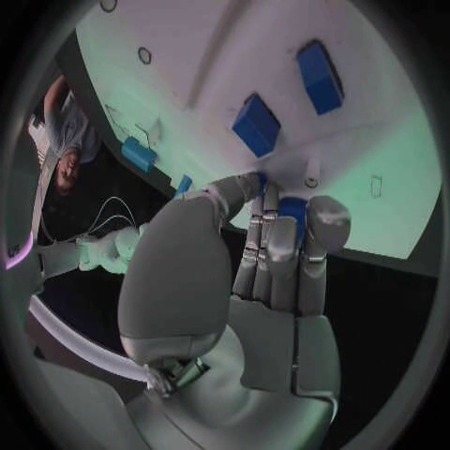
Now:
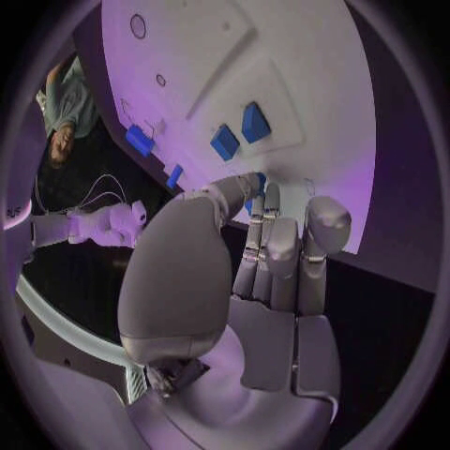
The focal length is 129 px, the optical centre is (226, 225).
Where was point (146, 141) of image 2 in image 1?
[144, 152]
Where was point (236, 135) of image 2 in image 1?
[275, 110]
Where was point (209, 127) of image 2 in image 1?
[226, 108]
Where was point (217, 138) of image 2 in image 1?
[245, 114]
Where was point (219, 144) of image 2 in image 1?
[249, 126]
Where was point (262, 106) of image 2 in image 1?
[329, 51]
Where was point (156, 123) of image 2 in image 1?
[149, 125]
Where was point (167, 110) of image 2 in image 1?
[161, 102]
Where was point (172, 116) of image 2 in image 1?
[169, 109]
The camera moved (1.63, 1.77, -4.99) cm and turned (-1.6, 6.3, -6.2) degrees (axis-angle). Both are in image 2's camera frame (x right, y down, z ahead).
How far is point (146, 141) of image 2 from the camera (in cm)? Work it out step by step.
Same point in image 1: (144, 152)
Lens distortion: too large to triangulate
Depth by eye ≈ 21.9 cm
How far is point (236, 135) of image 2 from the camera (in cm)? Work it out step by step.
Same point in image 1: (275, 110)
Lens distortion: too large to triangulate
Depth by eye ≈ 10.9 cm
